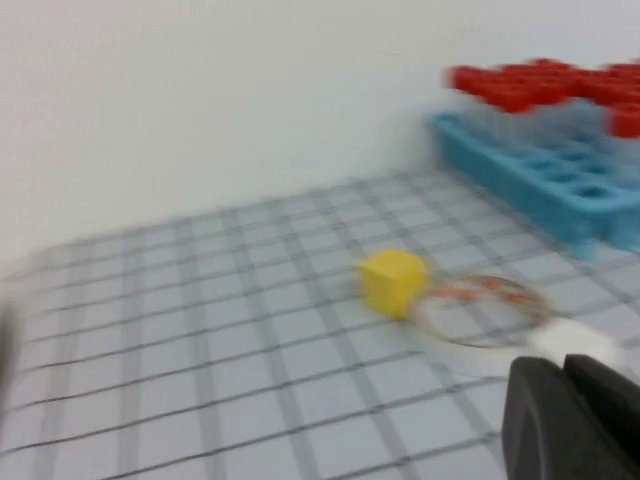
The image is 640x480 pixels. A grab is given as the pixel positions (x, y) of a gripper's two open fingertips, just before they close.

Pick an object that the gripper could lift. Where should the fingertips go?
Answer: [[513, 312], [547, 296]]

